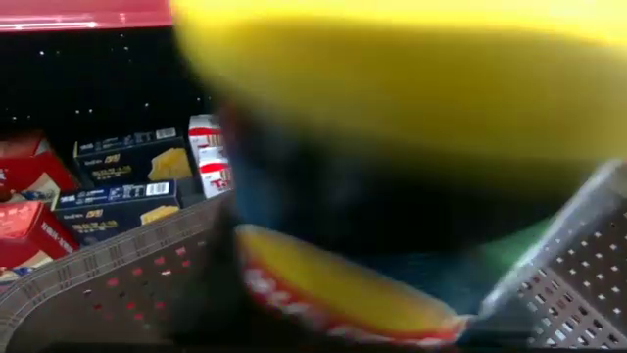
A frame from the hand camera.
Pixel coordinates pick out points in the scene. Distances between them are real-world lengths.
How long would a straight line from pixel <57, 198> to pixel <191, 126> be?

207 millimeters.

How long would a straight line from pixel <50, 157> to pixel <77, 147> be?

37 millimeters.

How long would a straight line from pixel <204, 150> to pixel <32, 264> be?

272 millimeters.

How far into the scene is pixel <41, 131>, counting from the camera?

490 millimeters.

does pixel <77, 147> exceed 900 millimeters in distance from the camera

No.

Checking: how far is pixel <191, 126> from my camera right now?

508 millimeters.

